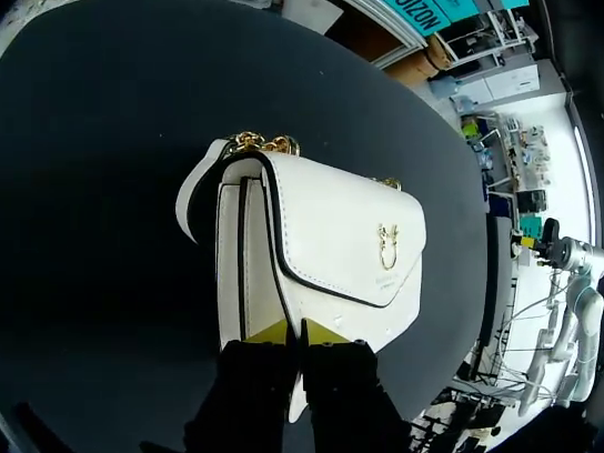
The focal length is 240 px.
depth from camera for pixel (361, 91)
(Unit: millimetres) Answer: 277mm.
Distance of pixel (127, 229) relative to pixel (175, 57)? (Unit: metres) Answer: 0.152m.
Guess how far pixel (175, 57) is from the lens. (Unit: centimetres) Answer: 14.3cm.
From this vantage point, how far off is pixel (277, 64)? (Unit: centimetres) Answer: 20.2cm.
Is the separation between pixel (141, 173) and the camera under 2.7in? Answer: No.
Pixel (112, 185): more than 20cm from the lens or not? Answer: No.
